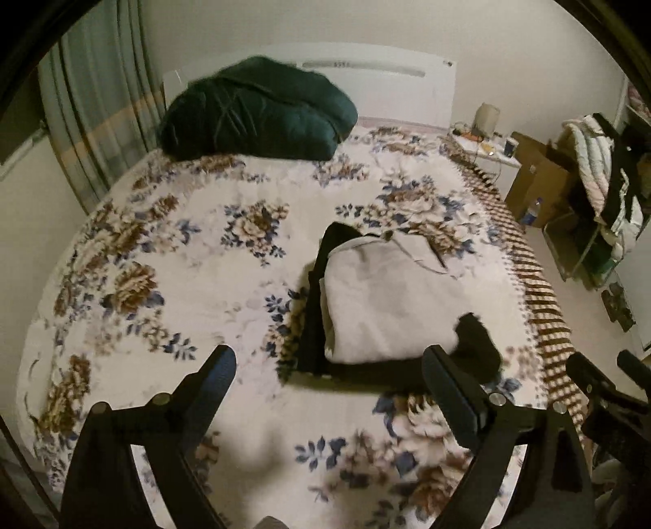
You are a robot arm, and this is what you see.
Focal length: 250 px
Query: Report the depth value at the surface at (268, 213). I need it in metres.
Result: 0.607 meters
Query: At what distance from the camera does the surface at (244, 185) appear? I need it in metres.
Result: 0.684 meters
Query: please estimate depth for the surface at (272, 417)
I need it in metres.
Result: 0.332 meters
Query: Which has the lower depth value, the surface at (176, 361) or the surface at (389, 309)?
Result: The surface at (389, 309)
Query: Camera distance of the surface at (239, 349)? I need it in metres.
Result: 0.398 meters
